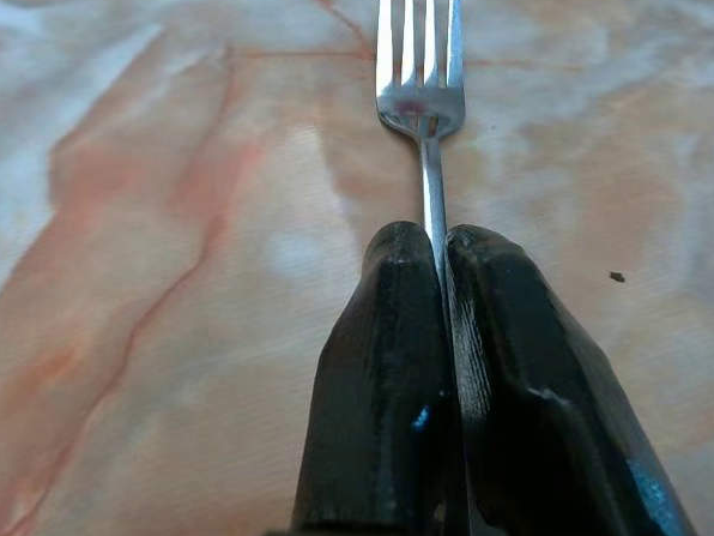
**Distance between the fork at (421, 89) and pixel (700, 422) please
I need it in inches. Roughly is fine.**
4

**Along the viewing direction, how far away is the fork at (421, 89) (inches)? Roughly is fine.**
6

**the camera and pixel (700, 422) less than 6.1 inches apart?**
yes

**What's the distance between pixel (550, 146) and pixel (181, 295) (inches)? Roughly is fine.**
4

